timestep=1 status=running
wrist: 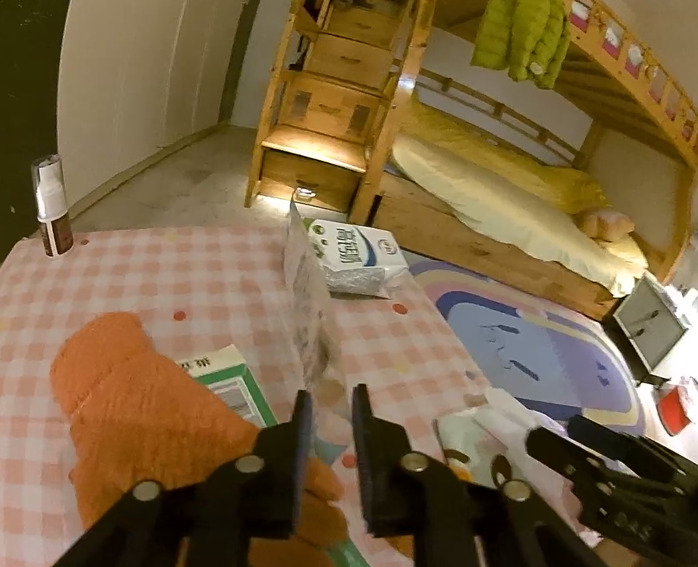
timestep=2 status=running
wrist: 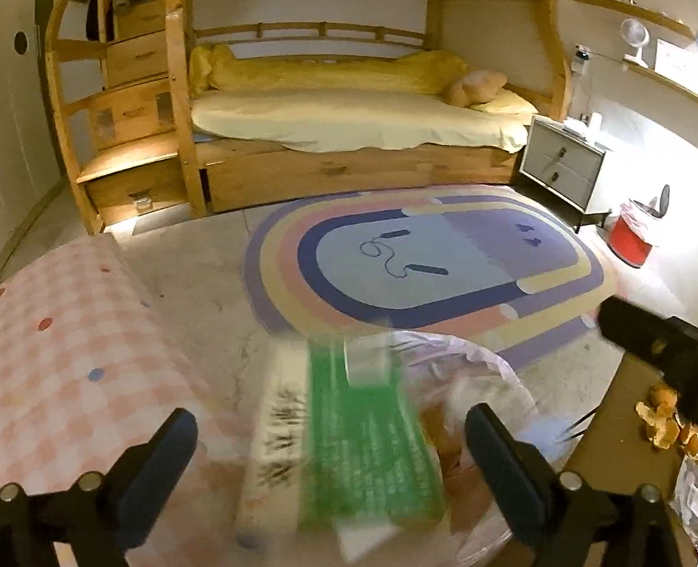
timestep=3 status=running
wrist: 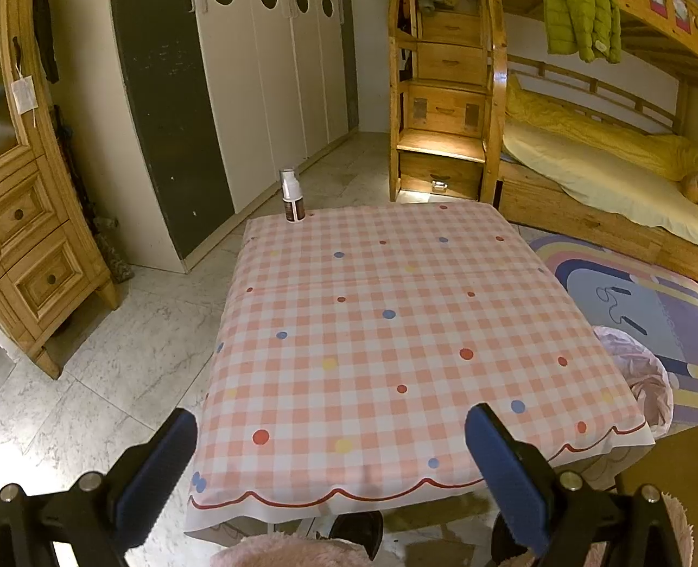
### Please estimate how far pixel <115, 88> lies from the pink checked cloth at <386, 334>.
Approximately 42 inches

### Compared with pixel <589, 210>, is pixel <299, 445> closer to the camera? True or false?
True

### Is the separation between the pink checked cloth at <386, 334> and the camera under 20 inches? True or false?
True

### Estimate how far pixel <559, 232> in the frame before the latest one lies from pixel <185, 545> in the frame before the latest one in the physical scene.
Approximately 62 inches

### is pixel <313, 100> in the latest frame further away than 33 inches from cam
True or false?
True

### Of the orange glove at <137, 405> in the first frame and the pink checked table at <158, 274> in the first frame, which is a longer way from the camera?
The pink checked table

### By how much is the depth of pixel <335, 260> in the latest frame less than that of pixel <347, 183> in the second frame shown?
32 inches

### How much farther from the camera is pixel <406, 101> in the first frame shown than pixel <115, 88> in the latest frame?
12 inches

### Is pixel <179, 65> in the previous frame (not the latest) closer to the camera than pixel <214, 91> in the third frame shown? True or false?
True

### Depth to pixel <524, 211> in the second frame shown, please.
Approximately 53 inches

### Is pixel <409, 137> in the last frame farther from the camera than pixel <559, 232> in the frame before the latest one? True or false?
True

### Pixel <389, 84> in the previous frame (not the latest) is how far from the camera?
Approximately 77 inches

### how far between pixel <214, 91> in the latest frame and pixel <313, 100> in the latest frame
Approximately 36 inches

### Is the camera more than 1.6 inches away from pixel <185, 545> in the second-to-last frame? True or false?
True

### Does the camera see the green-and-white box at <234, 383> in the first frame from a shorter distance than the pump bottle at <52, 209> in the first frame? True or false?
True

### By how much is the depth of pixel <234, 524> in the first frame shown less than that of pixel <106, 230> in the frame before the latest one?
41 inches

